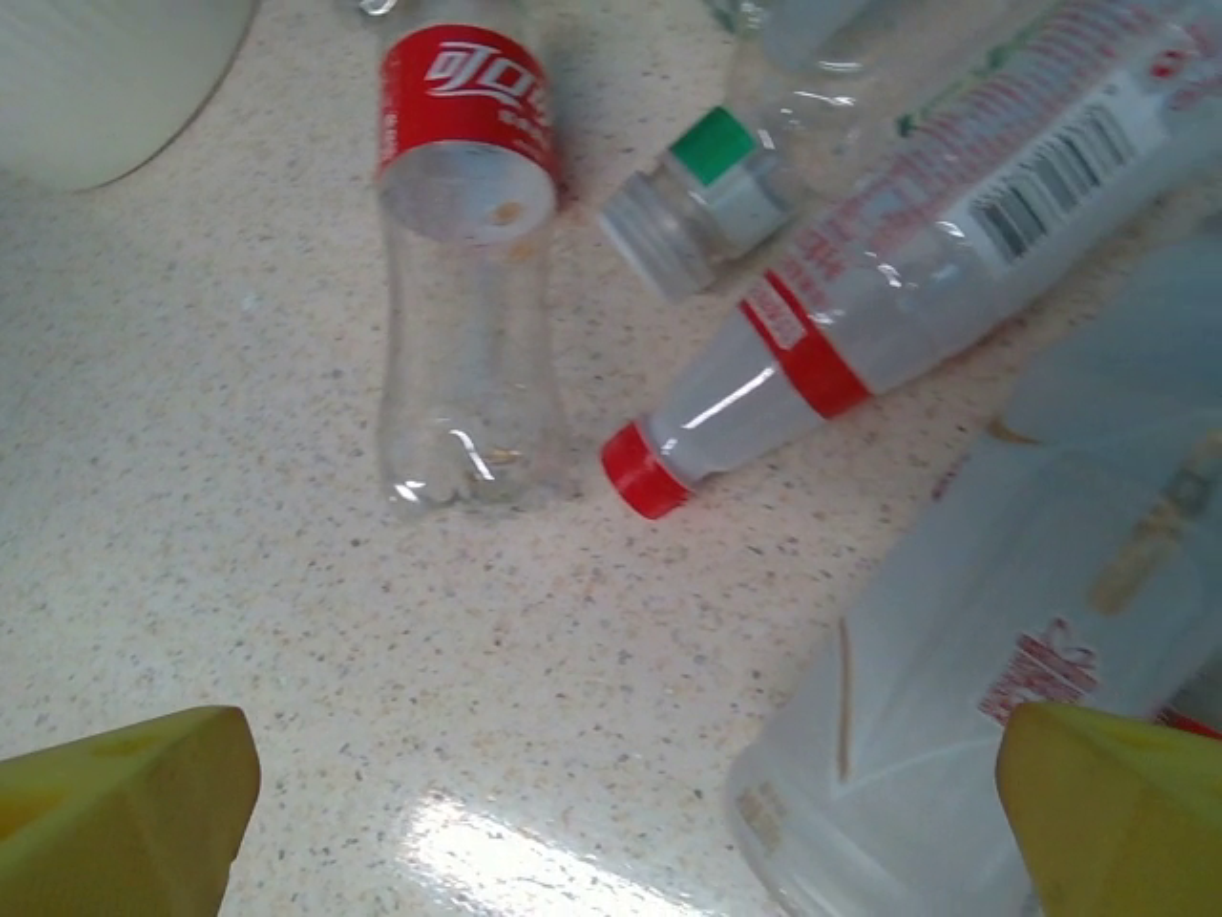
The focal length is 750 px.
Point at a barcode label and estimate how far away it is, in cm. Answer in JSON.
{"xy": [1033, 195], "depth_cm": 17.2}
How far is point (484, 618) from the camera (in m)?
0.27
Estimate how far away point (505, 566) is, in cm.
26.7
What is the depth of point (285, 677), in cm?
29.6
